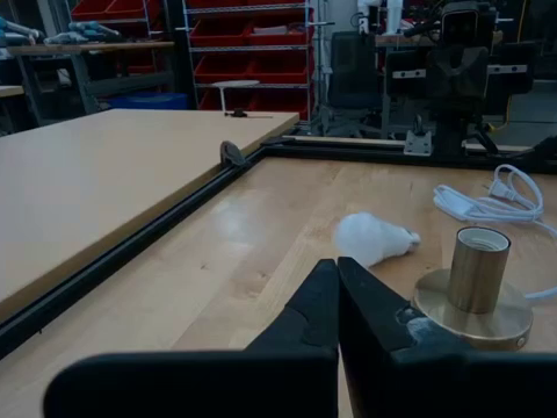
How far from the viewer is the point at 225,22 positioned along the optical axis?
11.600ft

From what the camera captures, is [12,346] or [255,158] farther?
[255,158]

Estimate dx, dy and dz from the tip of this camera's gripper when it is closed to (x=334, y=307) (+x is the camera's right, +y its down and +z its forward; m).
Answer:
(-0.007, 0.000, -0.034)

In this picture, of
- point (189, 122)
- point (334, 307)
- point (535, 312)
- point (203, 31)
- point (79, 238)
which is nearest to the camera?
point (334, 307)

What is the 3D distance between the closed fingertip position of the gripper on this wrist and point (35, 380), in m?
0.28

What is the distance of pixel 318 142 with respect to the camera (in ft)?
2.63

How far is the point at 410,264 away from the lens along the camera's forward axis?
0.40 meters

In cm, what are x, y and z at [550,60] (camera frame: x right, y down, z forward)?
(325.2, -177.2, 423.6)

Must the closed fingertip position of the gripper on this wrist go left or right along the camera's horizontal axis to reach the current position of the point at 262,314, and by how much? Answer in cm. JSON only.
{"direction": "left", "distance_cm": 3.2}

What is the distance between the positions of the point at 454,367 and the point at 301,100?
3622 mm

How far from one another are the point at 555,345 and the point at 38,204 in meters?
0.66

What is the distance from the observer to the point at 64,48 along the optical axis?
3063mm

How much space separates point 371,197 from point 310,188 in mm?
101

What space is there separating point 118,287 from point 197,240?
10.8cm

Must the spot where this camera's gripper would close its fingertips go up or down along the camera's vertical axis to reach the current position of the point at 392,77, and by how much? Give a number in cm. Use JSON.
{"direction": "up", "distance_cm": 21.2}

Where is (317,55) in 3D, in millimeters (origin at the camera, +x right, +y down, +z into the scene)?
(366, -1430, 3481)

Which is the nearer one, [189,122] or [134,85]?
[189,122]

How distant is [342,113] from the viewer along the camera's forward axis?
3.58 metres

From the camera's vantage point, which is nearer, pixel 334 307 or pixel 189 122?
pixel 334 307

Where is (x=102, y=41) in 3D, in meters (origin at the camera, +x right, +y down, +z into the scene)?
(-1.633, -1.564, 3.616)

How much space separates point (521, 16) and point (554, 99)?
39.97 inches

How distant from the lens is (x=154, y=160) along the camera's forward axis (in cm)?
76.7

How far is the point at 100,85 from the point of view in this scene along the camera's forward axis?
3.40 metres

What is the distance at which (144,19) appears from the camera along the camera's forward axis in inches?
168.62

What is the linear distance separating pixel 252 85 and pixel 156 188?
118.58 inches

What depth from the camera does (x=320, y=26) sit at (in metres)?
3.42

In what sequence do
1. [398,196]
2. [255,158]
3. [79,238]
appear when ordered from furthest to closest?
[255,158] > [398,196] > [79,238]
